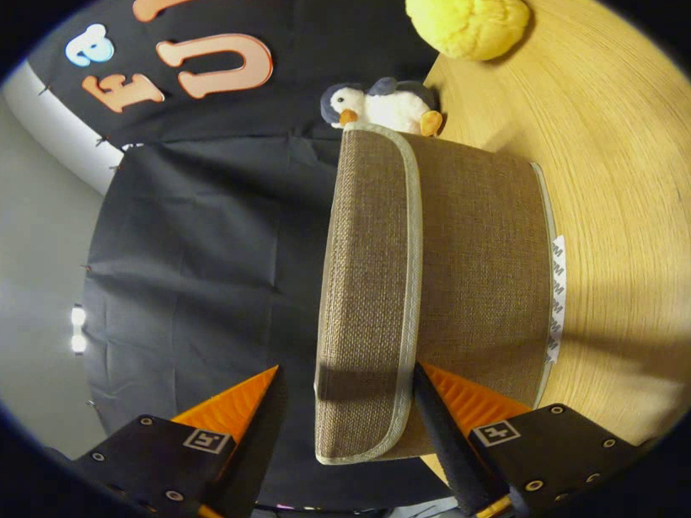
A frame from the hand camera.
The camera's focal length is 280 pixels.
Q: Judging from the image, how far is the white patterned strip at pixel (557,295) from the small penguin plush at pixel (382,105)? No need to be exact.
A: About 41 cm.
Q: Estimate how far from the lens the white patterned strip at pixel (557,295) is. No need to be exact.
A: About 17 cm.
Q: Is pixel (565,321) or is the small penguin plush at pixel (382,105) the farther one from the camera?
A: The small penguin plush at pixel (382,105).
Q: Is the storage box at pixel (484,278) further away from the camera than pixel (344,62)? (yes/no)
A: No.
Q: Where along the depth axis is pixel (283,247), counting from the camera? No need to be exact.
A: About 89 cm.
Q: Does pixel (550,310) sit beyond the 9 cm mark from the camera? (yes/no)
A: Yes.
